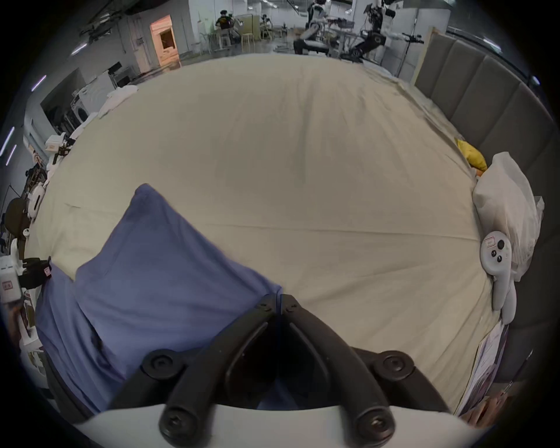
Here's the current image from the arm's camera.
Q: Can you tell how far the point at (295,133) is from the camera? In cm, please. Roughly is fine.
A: 17cm
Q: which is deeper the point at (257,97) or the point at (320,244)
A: The point at (257,97)
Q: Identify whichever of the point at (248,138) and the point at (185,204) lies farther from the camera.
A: The point at (248,138)
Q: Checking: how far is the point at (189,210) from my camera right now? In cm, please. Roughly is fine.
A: 13cm
